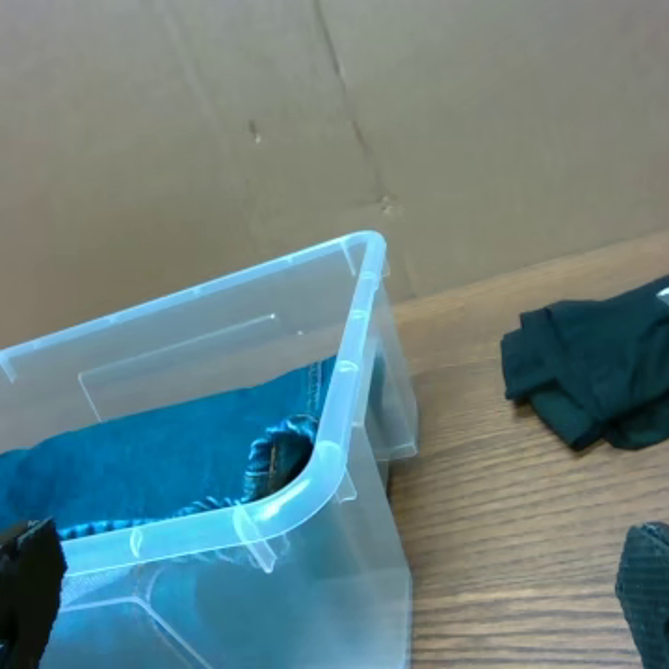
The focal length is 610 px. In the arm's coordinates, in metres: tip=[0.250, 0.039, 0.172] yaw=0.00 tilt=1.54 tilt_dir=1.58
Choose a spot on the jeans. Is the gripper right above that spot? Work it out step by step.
Jeans: pixel (194, 456)
Spot straight below the gripper: below the picture
Offset right in the picture ≈ -0.154 m
Offset up in the picture ≈ 0.248 m
Picture right, in the arm's axes = (cos(yaw), sin(yaw)) = (cos(0.00), sin(0.00)) = (1.000, 0.000)
Picture up, in the arm's axes = (-sin(yaw), cos(yaw)) = (0.000, 1.000)
Move = offset right * picture right + offset up * picture up = -0.154 * (1.000, 0.000) + 0.248 * (0.000, 1.000) = (-0.154, 0.248) m
Target = tip + move = (0.250, 0.039) + (-0.154, 0.248) = (0.096, 0.287) m
Distance to move = sqrt((-0.154)^2 + 0.248^2) = 0.292 m
Lined up (within 0.02 m)? 0.292 >= 0.02, so no
